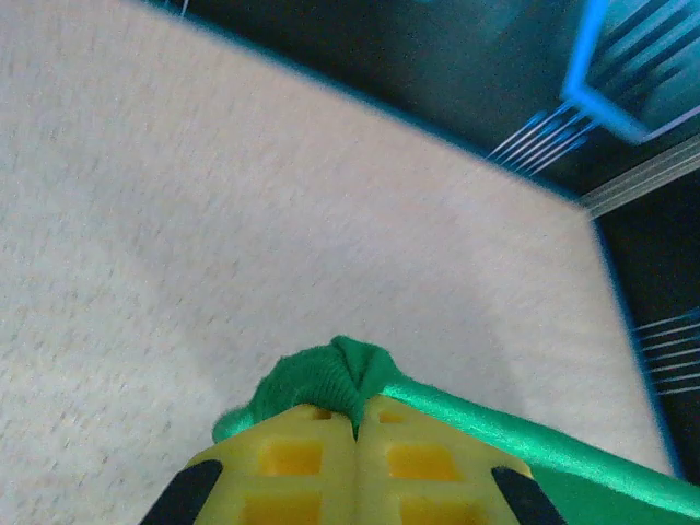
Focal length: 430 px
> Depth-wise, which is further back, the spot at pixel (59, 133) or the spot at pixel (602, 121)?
the spot at pixel (602, 121)
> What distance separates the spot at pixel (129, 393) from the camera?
292 millimeters
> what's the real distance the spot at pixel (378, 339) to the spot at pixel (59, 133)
329 millimeters
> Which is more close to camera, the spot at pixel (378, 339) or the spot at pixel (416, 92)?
the spot at pixel (378, 339)
